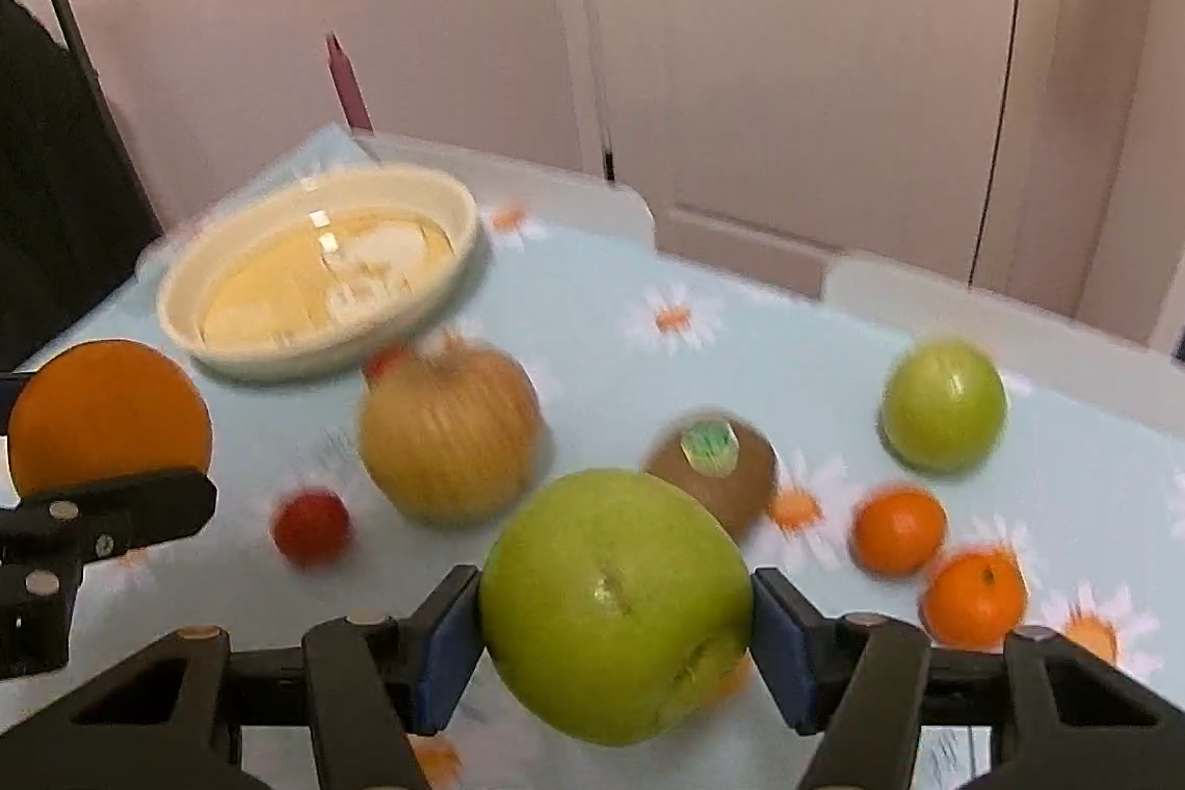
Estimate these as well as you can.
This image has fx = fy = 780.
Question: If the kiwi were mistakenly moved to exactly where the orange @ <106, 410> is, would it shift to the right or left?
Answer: Left

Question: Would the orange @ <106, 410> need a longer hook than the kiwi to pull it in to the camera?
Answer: No

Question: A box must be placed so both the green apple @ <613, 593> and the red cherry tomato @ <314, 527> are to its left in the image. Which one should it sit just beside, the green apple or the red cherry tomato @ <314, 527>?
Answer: The green apple

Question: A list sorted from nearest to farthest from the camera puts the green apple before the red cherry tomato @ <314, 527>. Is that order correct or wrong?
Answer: Correct

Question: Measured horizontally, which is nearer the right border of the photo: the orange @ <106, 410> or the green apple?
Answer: The green apple

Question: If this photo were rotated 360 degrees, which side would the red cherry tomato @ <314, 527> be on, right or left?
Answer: Left

